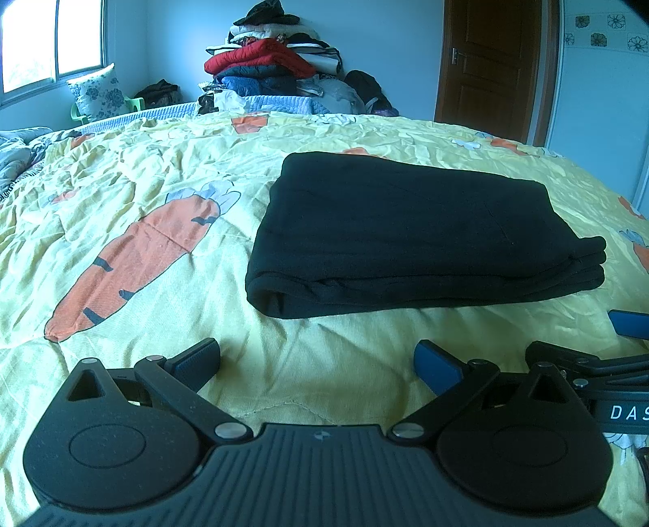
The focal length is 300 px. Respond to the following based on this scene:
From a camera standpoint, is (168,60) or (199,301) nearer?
(199,301)

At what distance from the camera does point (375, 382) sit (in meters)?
0.132

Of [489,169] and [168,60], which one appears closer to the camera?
[489,169]

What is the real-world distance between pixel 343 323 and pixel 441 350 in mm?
56

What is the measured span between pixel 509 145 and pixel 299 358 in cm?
68.8

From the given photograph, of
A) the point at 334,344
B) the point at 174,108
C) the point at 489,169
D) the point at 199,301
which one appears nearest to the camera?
the point at 334,344

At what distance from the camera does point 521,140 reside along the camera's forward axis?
1.939 metres

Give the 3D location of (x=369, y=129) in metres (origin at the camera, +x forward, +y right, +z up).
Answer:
(0.535, 0.091, 0.278)

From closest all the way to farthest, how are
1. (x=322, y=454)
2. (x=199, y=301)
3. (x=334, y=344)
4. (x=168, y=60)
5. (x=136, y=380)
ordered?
(x=322, y=454), (x=136, y=380), (x=334, y=344), (x=199, y=301), (x=168, y=60)

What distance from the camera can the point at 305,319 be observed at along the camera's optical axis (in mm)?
161

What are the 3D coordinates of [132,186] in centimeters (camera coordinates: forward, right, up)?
(30.5, -23.3, 10.6)

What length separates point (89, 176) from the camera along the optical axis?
355 mm

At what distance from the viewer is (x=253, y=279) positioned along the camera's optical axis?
154 mm

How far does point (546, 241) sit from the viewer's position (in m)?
0.189

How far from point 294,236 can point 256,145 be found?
0.288 m

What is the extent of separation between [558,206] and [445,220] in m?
0.237

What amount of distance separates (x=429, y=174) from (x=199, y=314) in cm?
24.1

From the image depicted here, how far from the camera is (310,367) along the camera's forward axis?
0.136 meters

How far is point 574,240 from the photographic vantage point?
185 millimetres

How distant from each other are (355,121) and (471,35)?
204.5 cm

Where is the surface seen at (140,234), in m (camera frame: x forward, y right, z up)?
(0.227, -0.158, 0.033)

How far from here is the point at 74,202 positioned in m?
0.270

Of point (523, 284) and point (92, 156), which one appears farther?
point (92, 156)
